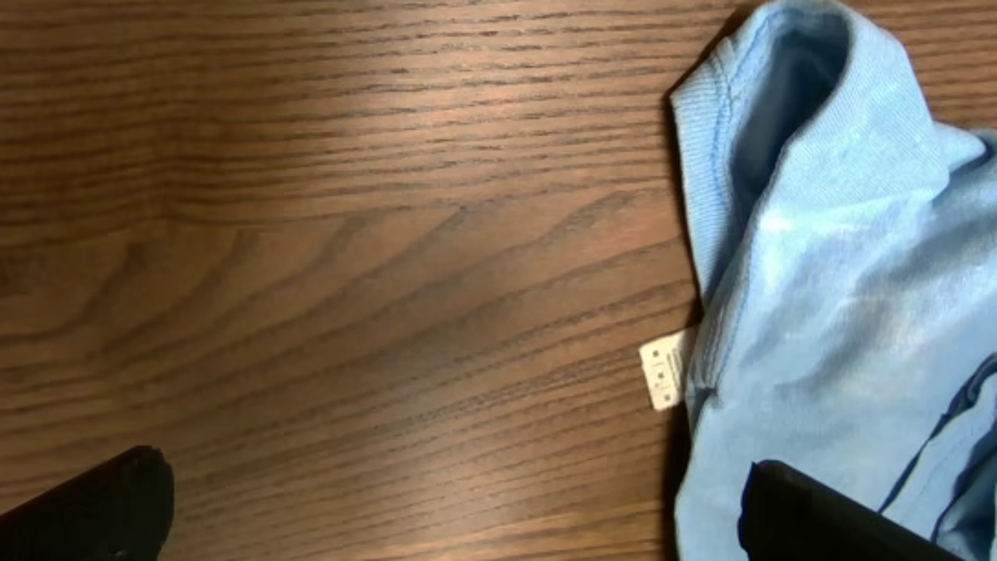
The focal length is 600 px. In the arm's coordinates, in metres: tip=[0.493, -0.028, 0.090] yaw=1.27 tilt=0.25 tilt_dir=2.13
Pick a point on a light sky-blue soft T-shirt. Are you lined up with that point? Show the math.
Light sky-blue soft T-shirt: at (869, 211)
Where the gripper would land: (408, 299)
Gap right in the image ≈ 0.144 m
Gap up in the image ≈ 0.028 m
Image right, in the arm's axes = (cos(yaw), sin(yaw)) = (cos(1.27), sin(1.27)) = (0.296, 0.955)
Image up, in the arm's axes = (-sin(yaw), cos(yaw)) = (-0.955, 0.296)
Move = gap right × image right + gap up × image up = 0.144 × (0.296, 0.955) + 0.028 × (-0.955, 0.296) = (0.016, 0.146) m
New position = tip + move = (0.493, -0.028) + (0.016, 0.146) = (0.509, 0.118) m
Distance to move = √(0.016² + 0.146²) = 0.147 m
Lined up (within 0.02 m)? 0.147 ≥ 0.02, so no
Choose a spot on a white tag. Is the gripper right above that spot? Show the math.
White tag: at (666, 354)
Where the gripper would land: (408, 299)
Gap right in the image ≈ 0.089 m
Gap up in the image ≈ -0.025 m
Image right, in the arm's axes = (cos(yaw), sin(yaw)) = (cos(1.27), sin(1.27)) = (0.296, 0.955)
Image up, in the arm's axes = (-sin(yaw), cos(yaw)) = (-0.955, 0.296)
Move = gap right × image right + gap up × image up = 0.089 × (0.296, 0.955) + (-0.025) × (-0.955, 0.296) = (0.050, 0.078) m
New position = tip + move = (0.493, -0.028) + (0.050, 0.078) = (0.543, 0.050) m
Distance to move = √(0.050² + 0.078²) = 0.093 m
Lined up (within 0.02 m)? 0.093 ≥ 0.02, so no
